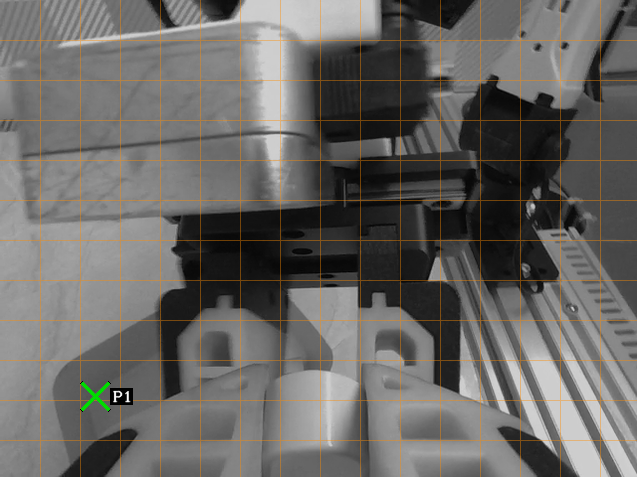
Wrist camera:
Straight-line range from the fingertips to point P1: thirty centimetres.
